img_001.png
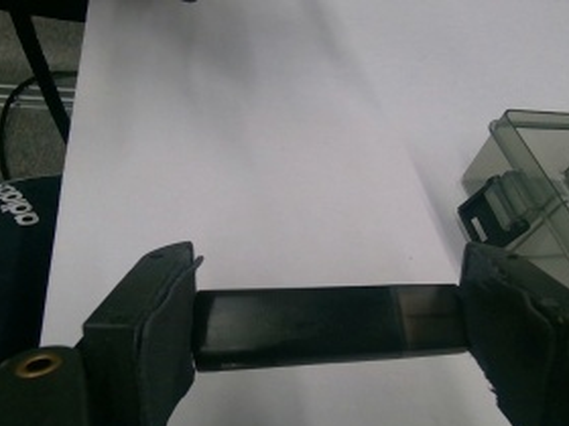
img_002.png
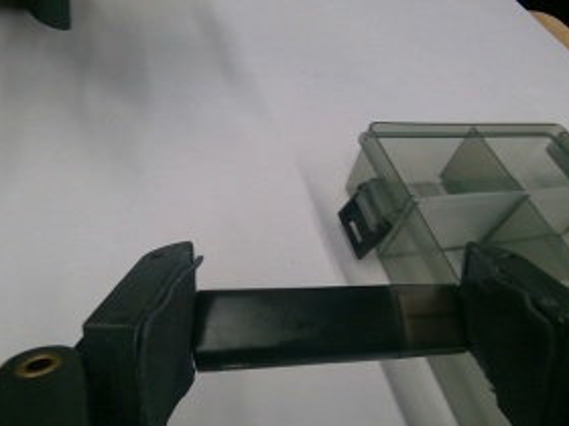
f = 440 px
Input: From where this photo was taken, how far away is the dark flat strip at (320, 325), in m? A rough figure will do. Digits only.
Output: 0.08
